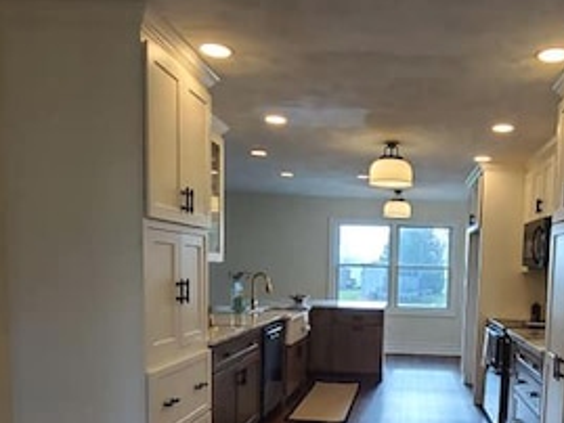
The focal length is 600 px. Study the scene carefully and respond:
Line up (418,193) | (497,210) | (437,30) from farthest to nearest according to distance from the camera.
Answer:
1. (418,193)
2. (497,210)
3. (437,30)

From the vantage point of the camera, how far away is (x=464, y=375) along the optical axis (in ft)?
21.5

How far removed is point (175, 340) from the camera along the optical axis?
3203mm

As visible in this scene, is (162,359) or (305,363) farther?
(305,363)

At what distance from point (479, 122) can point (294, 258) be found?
5178 millimetres

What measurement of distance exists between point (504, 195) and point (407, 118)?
6.73ft

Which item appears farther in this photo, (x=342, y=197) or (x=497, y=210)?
(x=342, y=197)

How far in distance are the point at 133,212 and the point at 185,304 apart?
0.70m

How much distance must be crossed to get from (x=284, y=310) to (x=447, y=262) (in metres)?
3.56

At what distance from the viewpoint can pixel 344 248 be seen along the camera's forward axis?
9.07 m

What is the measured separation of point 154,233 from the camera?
300 cm

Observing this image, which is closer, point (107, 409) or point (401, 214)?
point (107, 409)

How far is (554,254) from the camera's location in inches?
129

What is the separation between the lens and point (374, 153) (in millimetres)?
5770

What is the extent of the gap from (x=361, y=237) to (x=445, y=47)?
6.22m

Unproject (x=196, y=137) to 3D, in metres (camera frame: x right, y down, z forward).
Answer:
(-0.42, -0.37, 3.48)

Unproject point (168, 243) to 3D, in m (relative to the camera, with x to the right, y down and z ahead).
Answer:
(-0.53, 0.18, 3.16)

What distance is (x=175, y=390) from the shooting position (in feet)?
10.1

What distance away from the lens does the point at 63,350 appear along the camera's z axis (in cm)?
287

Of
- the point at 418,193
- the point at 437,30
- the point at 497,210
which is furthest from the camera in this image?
the point at 418,193

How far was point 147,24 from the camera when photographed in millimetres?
2928

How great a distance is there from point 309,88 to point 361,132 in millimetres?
1158

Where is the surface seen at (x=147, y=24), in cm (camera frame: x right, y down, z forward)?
(-54, -78, 293)
